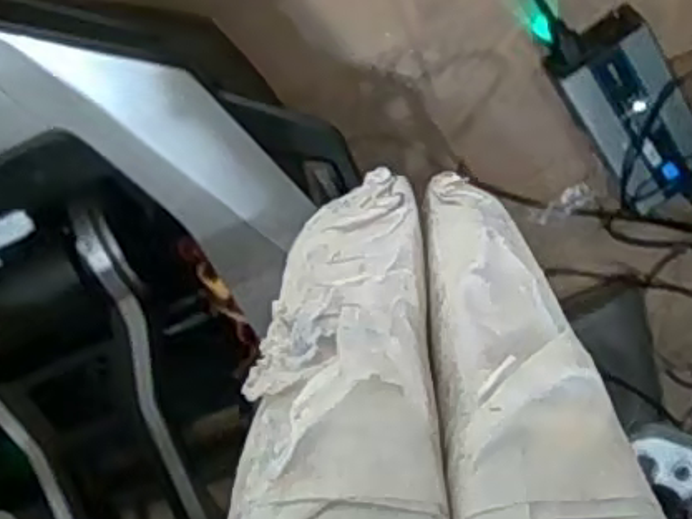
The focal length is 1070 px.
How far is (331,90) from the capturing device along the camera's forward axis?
3.473ft

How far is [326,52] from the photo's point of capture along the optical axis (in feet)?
3.39

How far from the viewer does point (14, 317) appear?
887 millimetres

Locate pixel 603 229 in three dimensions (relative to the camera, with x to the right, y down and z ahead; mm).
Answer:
(290, -33, 1219)

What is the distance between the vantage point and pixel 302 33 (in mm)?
1017

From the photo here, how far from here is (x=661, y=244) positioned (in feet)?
4.10

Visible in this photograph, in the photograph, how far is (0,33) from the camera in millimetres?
708

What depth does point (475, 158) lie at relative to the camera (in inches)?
44.49

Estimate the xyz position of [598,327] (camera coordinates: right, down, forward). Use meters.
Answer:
(0.299, 0.081, 1.280)

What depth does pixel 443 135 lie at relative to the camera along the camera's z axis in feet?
3.63

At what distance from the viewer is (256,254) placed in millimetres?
877
